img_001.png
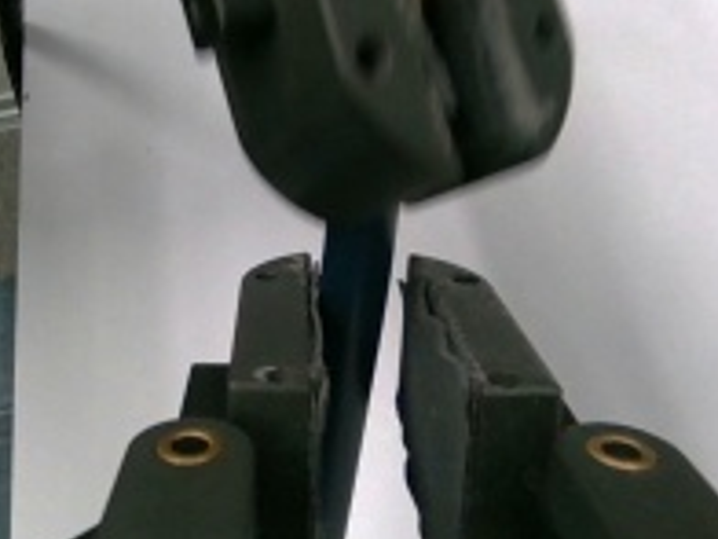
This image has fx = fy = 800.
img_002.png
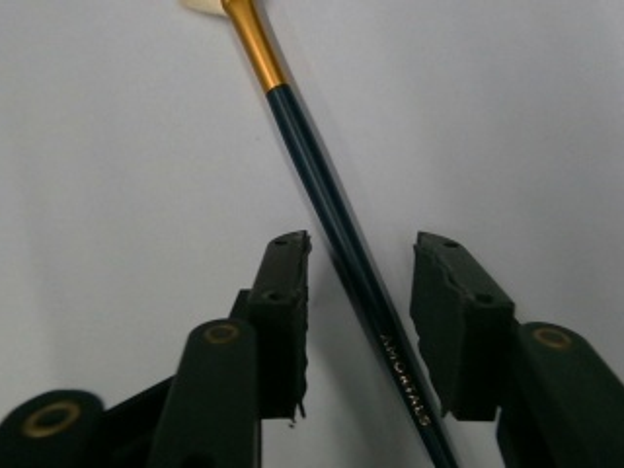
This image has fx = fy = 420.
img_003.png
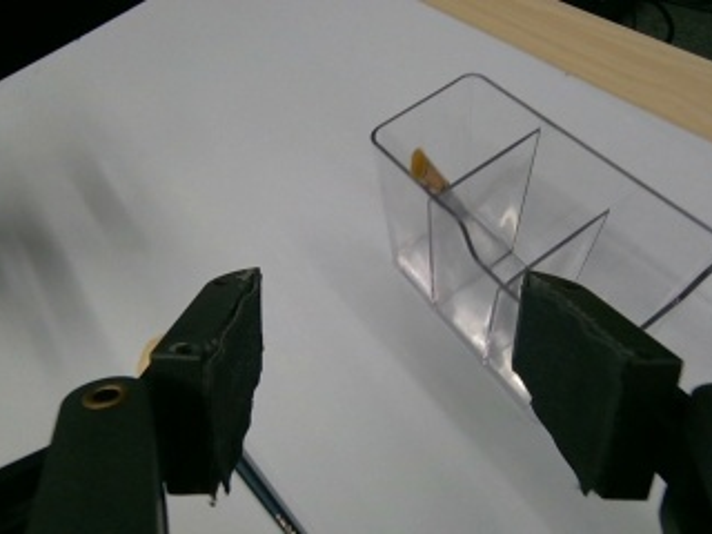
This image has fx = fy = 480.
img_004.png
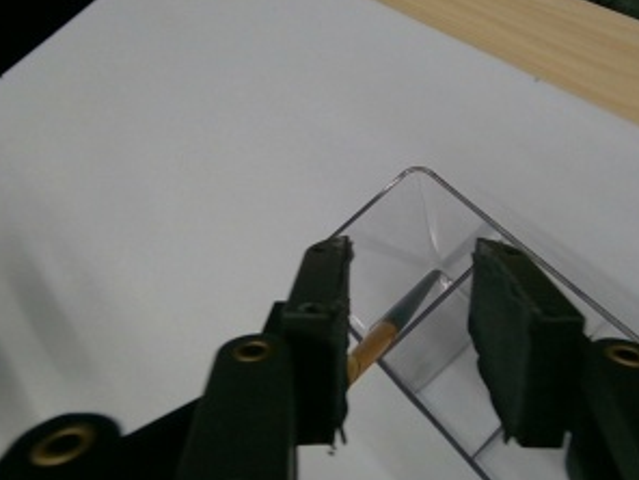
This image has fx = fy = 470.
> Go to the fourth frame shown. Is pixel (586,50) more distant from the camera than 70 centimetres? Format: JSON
{"result": false}
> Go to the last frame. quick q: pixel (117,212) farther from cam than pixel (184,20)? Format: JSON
{"result": false}
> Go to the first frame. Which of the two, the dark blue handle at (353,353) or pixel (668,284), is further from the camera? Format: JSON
{"result": "pixel (668,284)"}
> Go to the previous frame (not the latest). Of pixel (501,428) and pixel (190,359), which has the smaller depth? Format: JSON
{"result": "pixel (190,359)"}
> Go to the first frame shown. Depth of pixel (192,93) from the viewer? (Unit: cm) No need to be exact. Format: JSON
{"result_cm": 28}
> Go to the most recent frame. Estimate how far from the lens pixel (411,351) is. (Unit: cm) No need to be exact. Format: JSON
{"result_cm": 24}
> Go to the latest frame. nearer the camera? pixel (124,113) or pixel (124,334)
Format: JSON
{"result": "pixel (124,334)"}
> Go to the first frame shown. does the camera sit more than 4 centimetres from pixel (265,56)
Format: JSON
{"result": true}
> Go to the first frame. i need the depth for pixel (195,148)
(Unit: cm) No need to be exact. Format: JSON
{"result_cm": 27}
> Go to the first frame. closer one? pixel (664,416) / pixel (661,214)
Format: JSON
{"result": "pixel (664,416)"}
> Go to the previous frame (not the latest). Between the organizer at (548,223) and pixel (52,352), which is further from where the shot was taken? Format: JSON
{"result": "pixel (52,352)"}
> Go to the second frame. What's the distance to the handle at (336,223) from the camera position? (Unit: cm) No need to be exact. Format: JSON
{"result_cm": 11}
